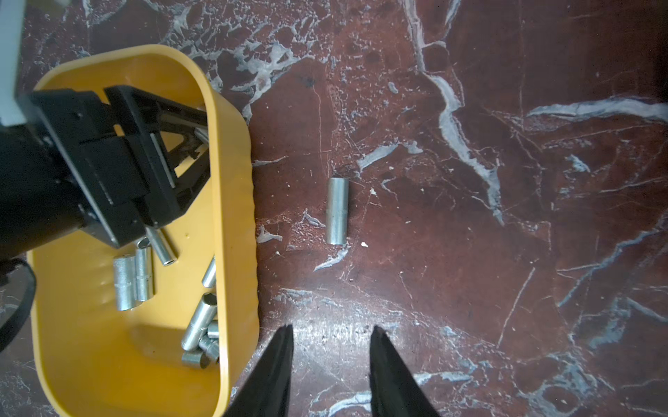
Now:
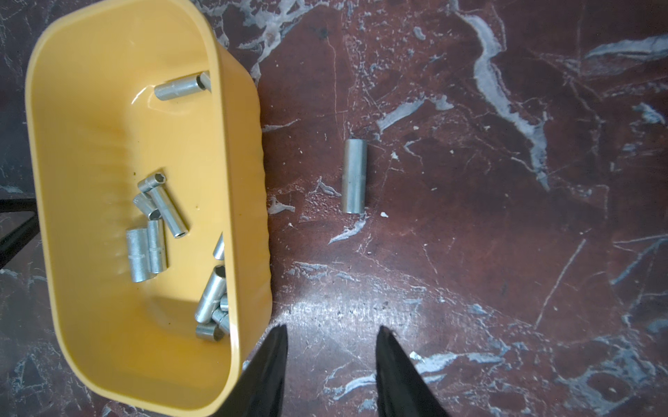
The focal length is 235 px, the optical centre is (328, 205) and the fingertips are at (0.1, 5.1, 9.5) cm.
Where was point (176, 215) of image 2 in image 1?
[165, 243]
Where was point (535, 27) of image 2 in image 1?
[487, 89]
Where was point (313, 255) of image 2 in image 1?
[299, 282]
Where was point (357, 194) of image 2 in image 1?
[339, 227]
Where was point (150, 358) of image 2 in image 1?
[133, 388]
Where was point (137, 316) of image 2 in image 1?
[120, 345]
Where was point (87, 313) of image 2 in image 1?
[70, 344]
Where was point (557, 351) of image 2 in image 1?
[517, 368]
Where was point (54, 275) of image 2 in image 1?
[38, 308]
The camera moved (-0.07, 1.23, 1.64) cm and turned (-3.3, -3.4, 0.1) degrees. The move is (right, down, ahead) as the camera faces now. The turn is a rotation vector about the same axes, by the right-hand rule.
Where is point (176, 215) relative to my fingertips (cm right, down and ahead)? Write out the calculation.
In image 1: (165, 243)
Lens distortion: small, but non-square pixels can throw off triangulation
Estimated depth ≈ 21.2 cm
Right of the camera = (x - centre x) · depth / focal length = (176 - 328) · 21.2 / 235 = -13.7 cm
Down from the camera = (y - centre y) · depth / focal length = (215 - 205) · 21.2 / 235 = 0.9 cm
Offset = (right, down, depth) - fingertips = (-13.7, 0.9, 21.2) - (0.1, 5.1, 9.5) = (-13.8, -4.2, 11.7) cm
Between the fingers? no
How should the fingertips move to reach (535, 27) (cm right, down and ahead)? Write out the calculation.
In image 1: (487, 89)
Lens distortion: small
Corrected for the turn = (487, 89) rotated by (3.3, 3.4, -0.1) degrees = (514, 66)
Parallax in y = 66 - 27 = 39 px
Pixels from centre = 66 - 205 = -139 px
Depth = (focal length · move down - pixels from centre · move ahead) / parallax = (235 · 1.23 - (-139) · 1.64) / 39 = (289.05 - (-227.96)) / 39 = 517.01 / 39 = 13.3 cm
Right of the camera ≈ 11.8 cm
Down from the camera ≈ -9.4 cm
Offset = (right, down, depth) - fingertips = (11.8, -9.4, 13.3) - (0.1, 5.1, 9.5) = (11.7, -14.5, 3.8) cm
Between the fingers? no
